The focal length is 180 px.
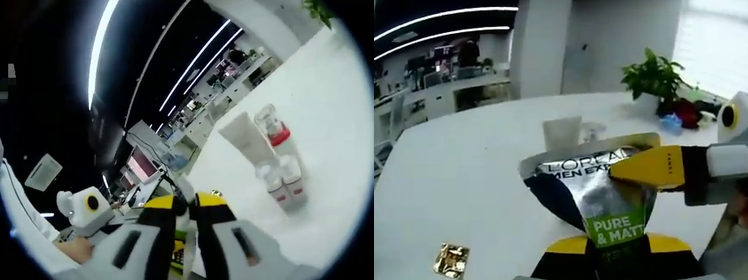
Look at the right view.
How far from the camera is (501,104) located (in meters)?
1.079

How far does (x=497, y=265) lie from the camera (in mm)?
224

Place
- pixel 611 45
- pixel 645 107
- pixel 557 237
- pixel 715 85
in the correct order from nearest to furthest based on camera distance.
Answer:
pixel 557 237, pixel 645 107, pixel 715 85, pixel 611 45

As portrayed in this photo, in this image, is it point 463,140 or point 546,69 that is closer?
point 463,140

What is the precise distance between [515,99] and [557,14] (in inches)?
58.50

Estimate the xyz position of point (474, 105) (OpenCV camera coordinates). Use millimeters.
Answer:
(-1591, -630, 3001)

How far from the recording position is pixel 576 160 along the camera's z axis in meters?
0.133

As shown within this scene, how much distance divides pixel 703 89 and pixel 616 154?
227.3cm

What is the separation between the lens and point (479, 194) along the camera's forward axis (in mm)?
372

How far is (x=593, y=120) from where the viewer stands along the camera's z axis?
0.819 meters

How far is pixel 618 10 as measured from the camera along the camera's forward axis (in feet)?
7.592

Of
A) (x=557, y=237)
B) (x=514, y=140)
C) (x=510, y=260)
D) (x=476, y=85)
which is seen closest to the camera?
(x=510, y=260)

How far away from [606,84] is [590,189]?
2.953m

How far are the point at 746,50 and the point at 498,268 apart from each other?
2.498 m

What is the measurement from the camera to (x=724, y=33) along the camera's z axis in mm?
1193

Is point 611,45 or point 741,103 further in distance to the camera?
point 611,45

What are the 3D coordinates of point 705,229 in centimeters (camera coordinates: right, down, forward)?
(27.3, 17.7, 24.5)

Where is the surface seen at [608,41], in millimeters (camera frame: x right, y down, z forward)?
(661, -1597, 2595)

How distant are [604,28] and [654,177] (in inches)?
125.03

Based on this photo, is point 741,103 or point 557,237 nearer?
point 741,103

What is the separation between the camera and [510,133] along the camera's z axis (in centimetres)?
66.9

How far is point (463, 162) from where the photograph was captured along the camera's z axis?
0.489 m

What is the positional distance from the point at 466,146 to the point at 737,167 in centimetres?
67.7
